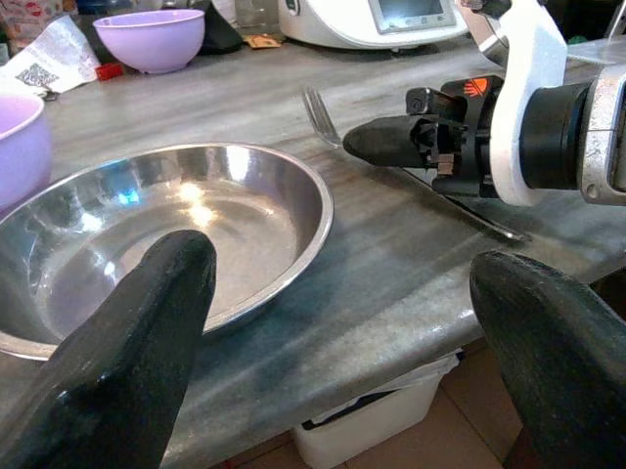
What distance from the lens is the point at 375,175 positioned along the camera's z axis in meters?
0.266

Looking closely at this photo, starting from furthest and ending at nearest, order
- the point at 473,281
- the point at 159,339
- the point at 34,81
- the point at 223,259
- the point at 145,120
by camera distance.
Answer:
the point at 34,81, the point at 145,120, the point at 223,259, the point at 473,281, the point at 159,339

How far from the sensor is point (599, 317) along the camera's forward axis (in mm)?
66

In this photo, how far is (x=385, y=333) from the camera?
16.3 cm

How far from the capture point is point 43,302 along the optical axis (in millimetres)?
173

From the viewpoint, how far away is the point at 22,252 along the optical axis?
18.2 cm

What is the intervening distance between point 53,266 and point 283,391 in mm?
130

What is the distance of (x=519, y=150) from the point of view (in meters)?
0.170

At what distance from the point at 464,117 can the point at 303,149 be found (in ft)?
0.443

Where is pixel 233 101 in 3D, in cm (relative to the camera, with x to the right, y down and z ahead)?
(-8.8, -13.9, 41.2)

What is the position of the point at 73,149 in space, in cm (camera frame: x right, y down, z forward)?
(-20.8, -7.3, 33.5)

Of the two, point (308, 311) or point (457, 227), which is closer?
point (308, 311)

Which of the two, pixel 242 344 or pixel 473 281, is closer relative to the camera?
pixel 473 281

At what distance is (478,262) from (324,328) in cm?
8.5

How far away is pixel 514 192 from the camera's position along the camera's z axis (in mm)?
178

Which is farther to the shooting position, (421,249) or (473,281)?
(421,249)

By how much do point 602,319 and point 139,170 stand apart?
232 mm

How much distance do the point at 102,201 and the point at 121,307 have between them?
0.591 feet

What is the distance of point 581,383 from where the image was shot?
0.062 metres

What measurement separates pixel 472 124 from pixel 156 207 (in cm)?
17.5

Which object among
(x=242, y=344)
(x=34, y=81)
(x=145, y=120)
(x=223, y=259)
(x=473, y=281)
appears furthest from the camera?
(x=34, y=81)

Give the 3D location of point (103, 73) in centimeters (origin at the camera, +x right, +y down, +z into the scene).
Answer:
(-27.5, -20.6, 50.3)

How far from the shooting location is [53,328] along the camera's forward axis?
6.36 inches
